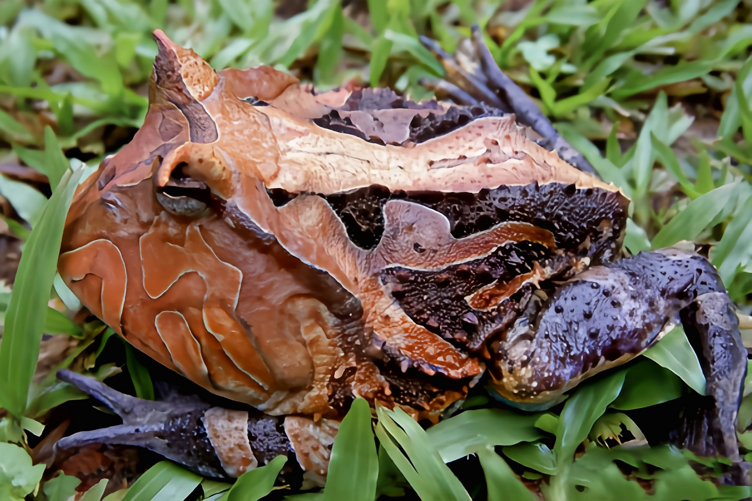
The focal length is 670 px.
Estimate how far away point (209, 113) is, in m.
0.103
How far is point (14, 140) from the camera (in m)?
0.152
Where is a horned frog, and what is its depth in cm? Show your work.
Pixel: (364, 262)
Edge pixels: (64, 236), (727, 299)
Size in pixels = sqrt((727 - 64)^2 + (299 - 236)^2) = 666 px
Physical size ≈ 11.0 cm
Distance from the camera = focal length * physical size / size in pixels = 670 * 11.0 / 666 = 11.1 cm
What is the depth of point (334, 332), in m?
0.108
